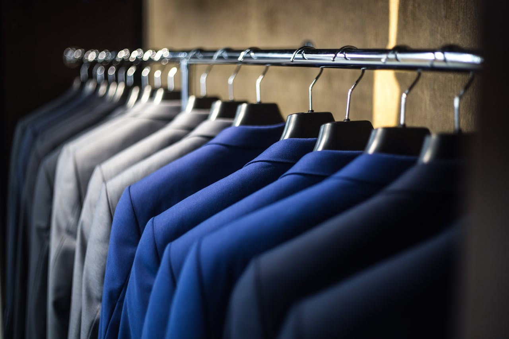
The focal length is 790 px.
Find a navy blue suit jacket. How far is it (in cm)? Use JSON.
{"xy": [236, 211], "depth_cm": 131.0}
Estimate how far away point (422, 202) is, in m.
1.134
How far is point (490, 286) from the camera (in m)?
0.915
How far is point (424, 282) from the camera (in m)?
1.028
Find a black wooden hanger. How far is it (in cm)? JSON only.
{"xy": [345, 127], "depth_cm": 143.3}
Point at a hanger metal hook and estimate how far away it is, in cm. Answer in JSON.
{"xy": [457, 103], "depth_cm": 119.1}
